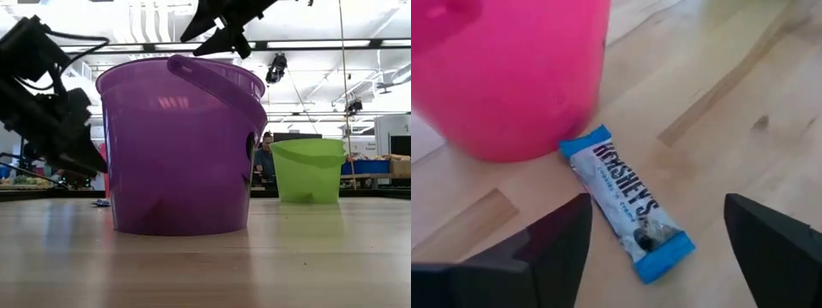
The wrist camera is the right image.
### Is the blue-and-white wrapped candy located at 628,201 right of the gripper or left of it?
left

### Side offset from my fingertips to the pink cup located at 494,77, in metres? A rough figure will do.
0.07 to the left

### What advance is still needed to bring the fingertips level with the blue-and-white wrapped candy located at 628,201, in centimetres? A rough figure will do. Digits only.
4

